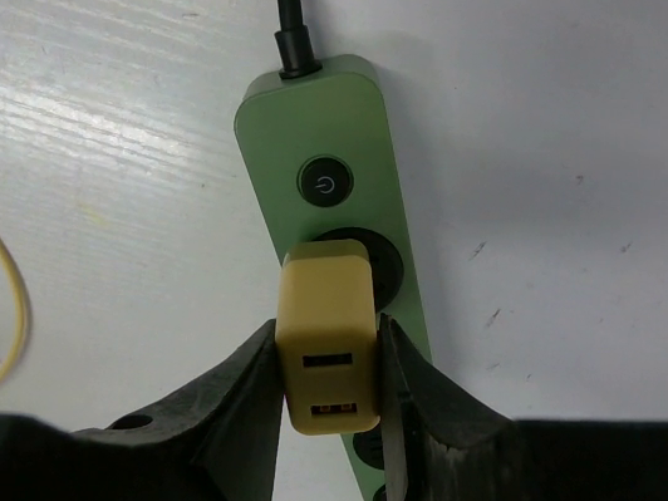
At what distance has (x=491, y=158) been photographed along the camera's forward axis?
0.591 feet

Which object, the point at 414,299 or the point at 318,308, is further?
the point at 414,299

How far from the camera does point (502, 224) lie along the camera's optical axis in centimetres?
19.4

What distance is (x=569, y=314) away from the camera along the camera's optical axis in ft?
0.707

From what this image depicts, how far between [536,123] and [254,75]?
0.099 m

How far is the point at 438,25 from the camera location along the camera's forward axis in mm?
157

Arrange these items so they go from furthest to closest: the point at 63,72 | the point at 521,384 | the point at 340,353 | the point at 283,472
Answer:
the point at 283,472
the point at 521,384
the point at 63,72
the point at 340,353

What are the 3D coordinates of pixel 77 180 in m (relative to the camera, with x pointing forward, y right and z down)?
(0.182, -0.093, -0.025)

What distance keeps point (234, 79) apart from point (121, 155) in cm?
5.0

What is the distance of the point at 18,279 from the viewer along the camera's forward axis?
0.203 metres

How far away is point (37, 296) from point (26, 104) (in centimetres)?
8.1

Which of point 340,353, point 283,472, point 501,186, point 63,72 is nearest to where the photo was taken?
point 340,353

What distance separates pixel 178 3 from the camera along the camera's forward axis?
153 mm

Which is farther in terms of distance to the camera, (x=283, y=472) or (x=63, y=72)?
(x=283, y=472)

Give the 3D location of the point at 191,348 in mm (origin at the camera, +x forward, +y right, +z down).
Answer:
(221, -64, 44)

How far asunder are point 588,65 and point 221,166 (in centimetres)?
13.0

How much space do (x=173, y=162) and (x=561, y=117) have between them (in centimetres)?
13.8

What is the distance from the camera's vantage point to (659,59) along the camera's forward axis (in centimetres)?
16.2

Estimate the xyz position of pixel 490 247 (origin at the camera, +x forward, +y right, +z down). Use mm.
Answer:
(199, 64, -1)

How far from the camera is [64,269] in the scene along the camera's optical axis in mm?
200

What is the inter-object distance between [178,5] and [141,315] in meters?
0.123

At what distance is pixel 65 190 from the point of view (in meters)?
0.183

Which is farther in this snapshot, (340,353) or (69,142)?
(69,142)
